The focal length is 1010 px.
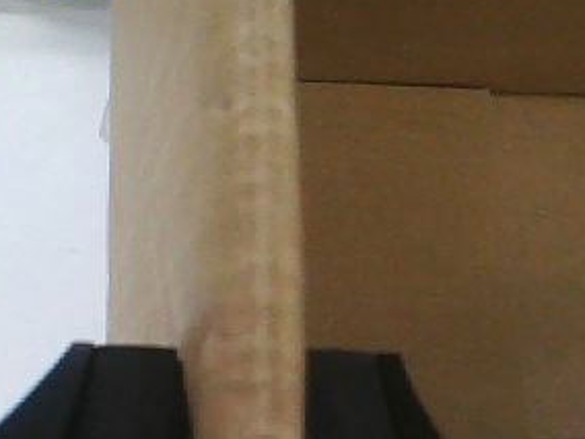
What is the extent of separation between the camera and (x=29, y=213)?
0.592m

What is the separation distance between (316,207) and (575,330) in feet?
0.330

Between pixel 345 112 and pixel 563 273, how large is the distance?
0.318ft

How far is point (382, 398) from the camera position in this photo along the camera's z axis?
10.0cm

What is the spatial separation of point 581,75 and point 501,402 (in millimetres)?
123

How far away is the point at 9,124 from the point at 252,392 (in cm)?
57.2

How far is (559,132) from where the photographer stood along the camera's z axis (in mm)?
394

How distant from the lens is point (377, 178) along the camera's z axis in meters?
0.367

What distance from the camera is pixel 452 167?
0.376 metres

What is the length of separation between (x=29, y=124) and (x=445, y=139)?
33.9 cm

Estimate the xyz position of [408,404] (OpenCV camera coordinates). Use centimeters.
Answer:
(1.1, 1.8, 10.0)

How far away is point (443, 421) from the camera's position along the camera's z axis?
0.344m

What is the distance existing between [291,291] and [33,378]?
46.8 cm

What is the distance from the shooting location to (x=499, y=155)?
383 millimetres

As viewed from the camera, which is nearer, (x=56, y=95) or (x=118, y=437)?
(x=118, y=437)

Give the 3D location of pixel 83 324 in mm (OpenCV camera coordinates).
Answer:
(-116, 59, 557)

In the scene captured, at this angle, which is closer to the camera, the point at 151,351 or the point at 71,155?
the point at 151,351

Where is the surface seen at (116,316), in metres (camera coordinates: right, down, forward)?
(-0.038, 0.021, 0.215)

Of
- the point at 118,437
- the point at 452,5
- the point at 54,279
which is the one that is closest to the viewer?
the point at 118,437

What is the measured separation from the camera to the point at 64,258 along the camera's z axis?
1.898ft

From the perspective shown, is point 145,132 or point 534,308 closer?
point 145,132

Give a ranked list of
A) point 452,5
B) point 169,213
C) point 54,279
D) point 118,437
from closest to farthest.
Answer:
point 118,437
point 169,213
point 452,5
point 54,279

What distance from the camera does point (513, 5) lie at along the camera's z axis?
0.323 meters
